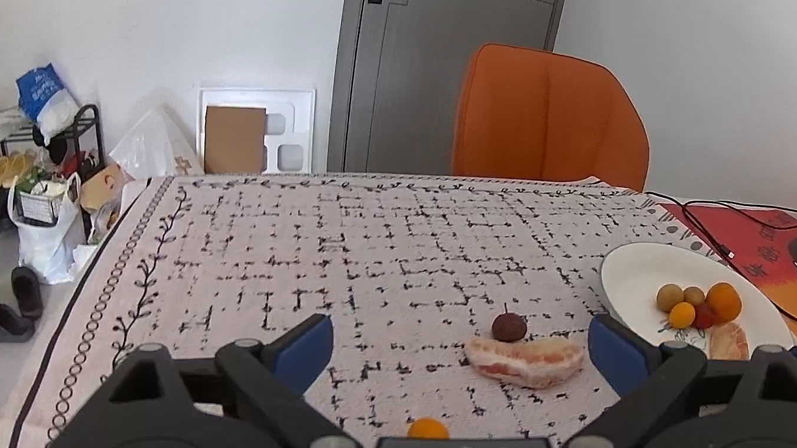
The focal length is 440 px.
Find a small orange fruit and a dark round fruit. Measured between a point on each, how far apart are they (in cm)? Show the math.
Small orange fruit: at (428, 428), depth ≈ 22.1 cm
Dark round fruit: at (508, 327), depth ≈ 31.5 cm
Difference in the image plane ≈ 6.3 cm
Depth difference = 31.5 - 22.1 = 9.4 cm
Straight-line distance = √(difference in the image plane² + depth difference²) = √(6.3² + 9.4²) = 11.3 cm
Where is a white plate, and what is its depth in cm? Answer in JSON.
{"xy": [632, 269], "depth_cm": 40.3}
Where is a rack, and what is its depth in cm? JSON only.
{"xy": [94, 136], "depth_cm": 128.5}
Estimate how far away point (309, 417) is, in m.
0.066
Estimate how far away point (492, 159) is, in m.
0.793
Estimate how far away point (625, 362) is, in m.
0.109
